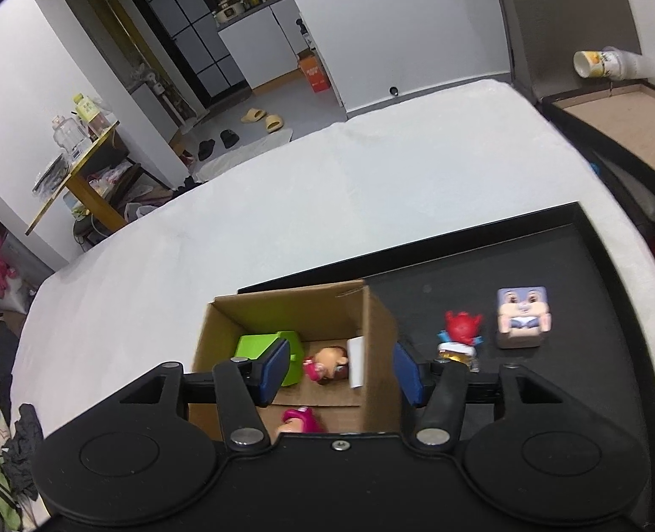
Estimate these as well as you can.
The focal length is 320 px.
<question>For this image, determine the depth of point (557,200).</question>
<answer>0.296m</answer>
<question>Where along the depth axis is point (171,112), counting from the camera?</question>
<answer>2.568m</answer>
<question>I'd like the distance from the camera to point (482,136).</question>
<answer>0.407m</answer>
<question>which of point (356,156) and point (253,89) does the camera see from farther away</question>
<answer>point (253,89)</answer>
